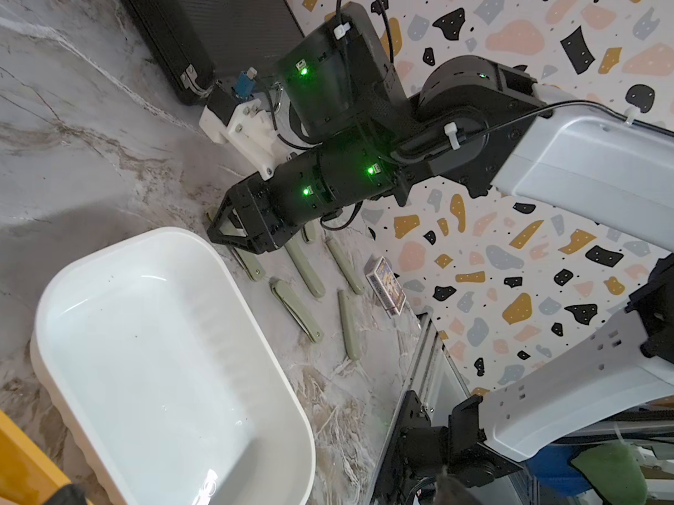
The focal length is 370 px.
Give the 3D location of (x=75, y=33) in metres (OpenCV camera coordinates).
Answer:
(-0.260, -0.206, 0.348)

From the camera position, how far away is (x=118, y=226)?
12.28 inches

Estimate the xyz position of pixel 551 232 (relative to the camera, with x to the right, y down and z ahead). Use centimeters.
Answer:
(33.6, -2.6, 69.7)

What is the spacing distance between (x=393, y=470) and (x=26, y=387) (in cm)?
45.8

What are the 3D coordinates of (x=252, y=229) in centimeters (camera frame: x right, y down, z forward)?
(-7.9, -1.9, 34.1)

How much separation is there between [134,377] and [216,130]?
0.714ft

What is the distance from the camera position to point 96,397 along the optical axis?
0.792 ft

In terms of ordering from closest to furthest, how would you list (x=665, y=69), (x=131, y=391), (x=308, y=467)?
(x=131, y=391)
(x=308, y=467)
(x=665, y=69)

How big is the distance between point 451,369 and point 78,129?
0.76 meters

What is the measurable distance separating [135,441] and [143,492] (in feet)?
0.12

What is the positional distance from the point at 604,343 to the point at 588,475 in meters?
0.69

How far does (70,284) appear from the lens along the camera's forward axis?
0.693ft

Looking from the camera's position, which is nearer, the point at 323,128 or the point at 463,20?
the point at 323,128

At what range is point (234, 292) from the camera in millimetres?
316

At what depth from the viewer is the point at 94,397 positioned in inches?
9.46

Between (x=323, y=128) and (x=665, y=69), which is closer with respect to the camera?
(x=323, y=128)

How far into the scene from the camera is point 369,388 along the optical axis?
0.55 meters

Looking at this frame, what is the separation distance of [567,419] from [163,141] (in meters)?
0.52

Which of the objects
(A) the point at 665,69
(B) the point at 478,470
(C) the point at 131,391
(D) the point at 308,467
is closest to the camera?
(C) the point at 131,391

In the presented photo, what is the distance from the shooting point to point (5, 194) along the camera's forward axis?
24.2 centimetres

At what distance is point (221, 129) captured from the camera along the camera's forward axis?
34.0 centimetres

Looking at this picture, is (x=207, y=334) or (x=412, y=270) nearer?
(x=207, y=334)

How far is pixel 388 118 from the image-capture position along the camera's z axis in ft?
0.93
